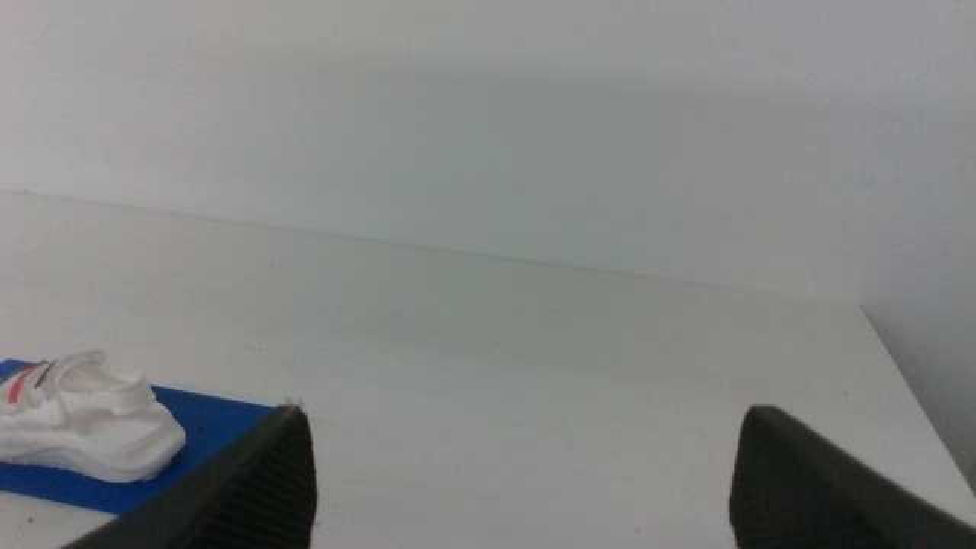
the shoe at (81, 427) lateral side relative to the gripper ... Left
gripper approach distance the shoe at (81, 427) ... 21.2 centimeters
